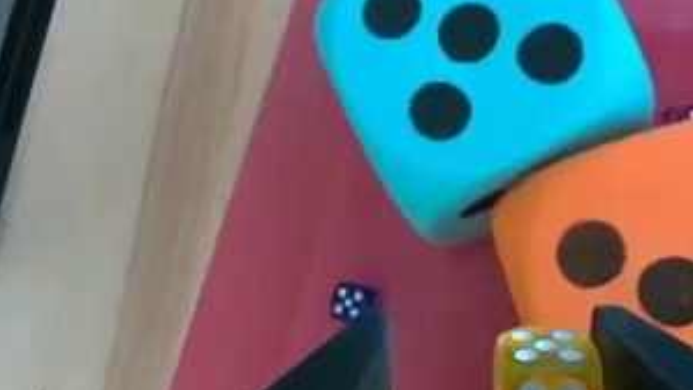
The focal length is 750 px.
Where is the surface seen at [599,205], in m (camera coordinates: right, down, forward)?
(0.064, 0.003, 0.185)

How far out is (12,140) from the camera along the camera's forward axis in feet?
1.12

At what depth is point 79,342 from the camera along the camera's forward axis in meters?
0.31

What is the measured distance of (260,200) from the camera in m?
0.30

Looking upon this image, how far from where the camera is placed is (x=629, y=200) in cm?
18.2

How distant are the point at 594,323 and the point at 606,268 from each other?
0.283ft

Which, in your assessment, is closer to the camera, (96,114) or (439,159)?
(439,159)

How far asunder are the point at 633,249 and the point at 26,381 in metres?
0.25

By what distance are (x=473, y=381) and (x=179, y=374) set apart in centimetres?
11.4

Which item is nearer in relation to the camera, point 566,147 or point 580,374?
point 580,374

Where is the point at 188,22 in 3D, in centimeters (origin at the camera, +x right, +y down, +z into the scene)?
(-6.5, -7.2, 32.9)

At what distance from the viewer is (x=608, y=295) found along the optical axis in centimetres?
17.9

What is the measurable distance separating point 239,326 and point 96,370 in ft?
0.21

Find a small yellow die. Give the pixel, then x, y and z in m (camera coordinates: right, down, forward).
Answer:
(548,388), at (0.026, 0.025, 0.094)

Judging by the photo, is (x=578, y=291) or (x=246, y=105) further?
(x=246, y=105)

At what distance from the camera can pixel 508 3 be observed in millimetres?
203

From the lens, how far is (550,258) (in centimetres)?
18.8

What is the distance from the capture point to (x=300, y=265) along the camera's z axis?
29.1cm
